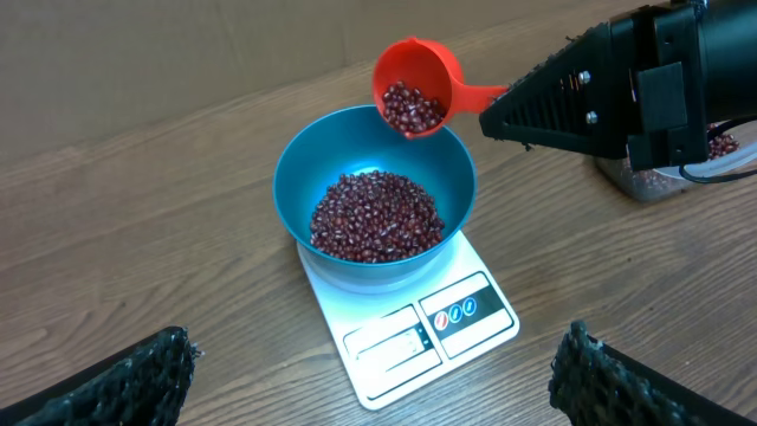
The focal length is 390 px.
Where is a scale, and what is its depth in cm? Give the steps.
Position in the image: (414, 324)
Endpoints: (330, 329), (484, 265)
Span in pixels = sqrt((484 - 330)^2 + (329 - 265)^2) = 167 px
Real span ≈ 15.1 cm
Distance = focal length * real span / span in pixels = 390 * 15.1 / 167 = 35.3 cm
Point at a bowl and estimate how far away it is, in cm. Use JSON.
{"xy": [348, 143], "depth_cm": 37.9}
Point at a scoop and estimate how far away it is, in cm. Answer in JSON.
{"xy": [419, 63], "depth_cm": 27.2}
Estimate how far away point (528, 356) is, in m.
0.332
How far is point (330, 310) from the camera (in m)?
0.337
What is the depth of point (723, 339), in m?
0.336
